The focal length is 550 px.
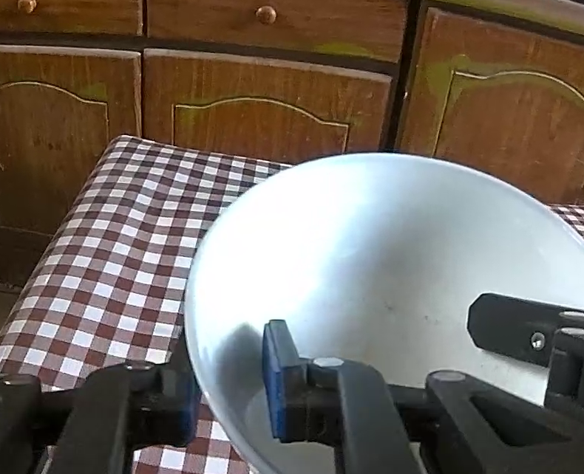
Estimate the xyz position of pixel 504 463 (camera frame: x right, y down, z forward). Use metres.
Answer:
(0.030, 0.031, 0.068)

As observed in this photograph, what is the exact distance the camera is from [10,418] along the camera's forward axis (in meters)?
0.08

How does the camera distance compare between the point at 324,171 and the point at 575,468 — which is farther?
the point at 324,171

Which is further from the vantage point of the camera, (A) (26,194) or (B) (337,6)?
(A) (26,194)

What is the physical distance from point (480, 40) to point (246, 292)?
675 mm

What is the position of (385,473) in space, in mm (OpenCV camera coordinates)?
(13, 32, 69)

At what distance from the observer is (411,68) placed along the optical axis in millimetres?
752

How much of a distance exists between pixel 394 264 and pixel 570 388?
0.09m

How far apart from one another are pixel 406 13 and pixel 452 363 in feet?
2.09

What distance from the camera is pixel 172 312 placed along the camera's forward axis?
0.47 meters

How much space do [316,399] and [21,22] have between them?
840 mm

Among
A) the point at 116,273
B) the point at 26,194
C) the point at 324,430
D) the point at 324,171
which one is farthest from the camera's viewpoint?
the point at 26,194

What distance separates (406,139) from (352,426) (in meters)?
0.76

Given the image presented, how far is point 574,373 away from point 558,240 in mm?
69

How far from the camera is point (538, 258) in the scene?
0.17 meters

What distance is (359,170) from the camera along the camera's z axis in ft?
0.59

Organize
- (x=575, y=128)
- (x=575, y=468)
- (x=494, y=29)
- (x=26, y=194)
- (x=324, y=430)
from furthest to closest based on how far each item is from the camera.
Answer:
(x=26, y=194) > (x=575, y=128) > (x=494, y=29) > (x=324, y=430) > (x=575, y=468)

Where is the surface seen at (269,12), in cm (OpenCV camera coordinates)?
(-2.7, -30.5, 70.7)

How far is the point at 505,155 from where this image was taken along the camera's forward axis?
0.80 metres

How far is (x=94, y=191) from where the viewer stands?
1.919ft

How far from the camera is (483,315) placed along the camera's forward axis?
17.4cm

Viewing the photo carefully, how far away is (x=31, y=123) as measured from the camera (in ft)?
2.72

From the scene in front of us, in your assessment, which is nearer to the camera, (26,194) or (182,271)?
(182,271)
